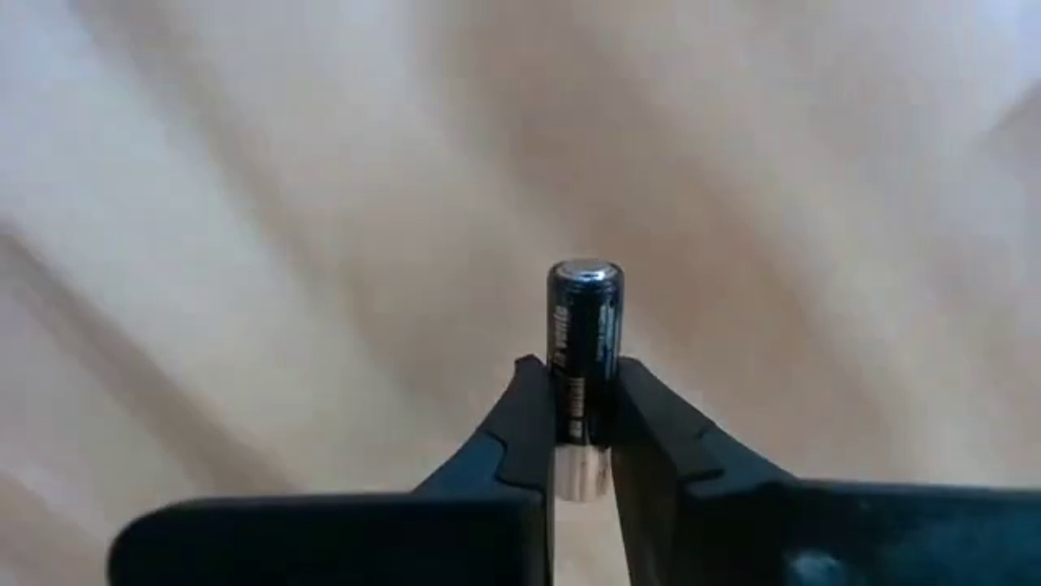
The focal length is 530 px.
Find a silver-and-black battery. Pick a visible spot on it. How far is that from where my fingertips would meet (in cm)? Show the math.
Where the fingertips would meet: at (581, 384), depth ≈ 10.9 cm
Silver-and-black battery: at (588, 279), depth ≈ 8.8 cm
Forward = object depth − fingertip depth = 8.8 − 10.9 = -2.1 cm
Right of the fingertips ≈ -0.1 cm
Down from the fingertips ≈ -2.1 cm
Distance = √(forward² + right² + down²) = √((-2.1)² + (-0.1)² + (-2.1)²) = 3.0 cm
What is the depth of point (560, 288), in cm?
9.0
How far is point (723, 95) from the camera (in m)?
0.13
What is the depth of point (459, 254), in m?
0.13
